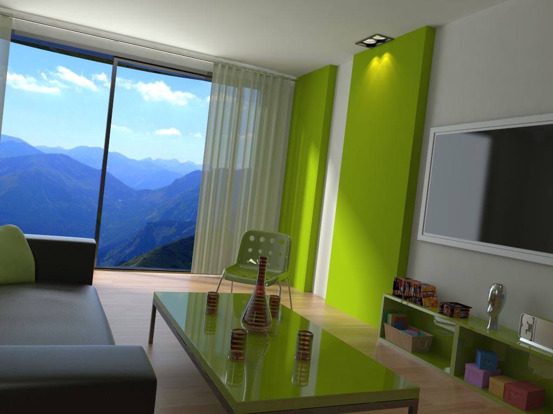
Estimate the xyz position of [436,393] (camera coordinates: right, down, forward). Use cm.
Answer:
(96, 112, 288)

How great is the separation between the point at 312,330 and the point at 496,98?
213 centimetres

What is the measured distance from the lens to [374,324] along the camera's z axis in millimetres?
4274

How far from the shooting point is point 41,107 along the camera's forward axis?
1055 centimetres

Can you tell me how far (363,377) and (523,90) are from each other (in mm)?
2305

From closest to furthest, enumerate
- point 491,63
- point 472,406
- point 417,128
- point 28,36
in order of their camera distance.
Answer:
point 472,406 → point 491,63 → point 417,128 → point 28,36

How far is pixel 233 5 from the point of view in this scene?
4061 mm

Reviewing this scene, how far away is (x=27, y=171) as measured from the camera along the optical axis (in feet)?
34.4

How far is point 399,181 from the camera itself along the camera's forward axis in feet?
13.6

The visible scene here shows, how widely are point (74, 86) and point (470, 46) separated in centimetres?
951

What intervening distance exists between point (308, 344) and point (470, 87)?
251cm

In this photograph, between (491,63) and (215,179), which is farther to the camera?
(215,179)

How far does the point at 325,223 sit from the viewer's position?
214 inches

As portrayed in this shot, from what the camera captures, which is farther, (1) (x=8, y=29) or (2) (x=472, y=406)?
(1) (x=8, y=29)

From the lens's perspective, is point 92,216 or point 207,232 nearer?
point 207,232

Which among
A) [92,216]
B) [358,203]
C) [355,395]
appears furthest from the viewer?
[92,216]

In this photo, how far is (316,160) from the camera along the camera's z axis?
18.2 ft

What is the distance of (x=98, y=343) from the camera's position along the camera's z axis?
6.77ft

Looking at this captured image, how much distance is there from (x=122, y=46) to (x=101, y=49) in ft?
0.76

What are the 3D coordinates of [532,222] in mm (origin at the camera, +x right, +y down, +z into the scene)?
(1615, 97, 3024)

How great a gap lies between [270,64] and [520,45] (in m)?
3.10

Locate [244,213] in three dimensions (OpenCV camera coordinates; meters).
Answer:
(-0.40, 0.08, 6.01)

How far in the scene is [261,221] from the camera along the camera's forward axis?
610 cm
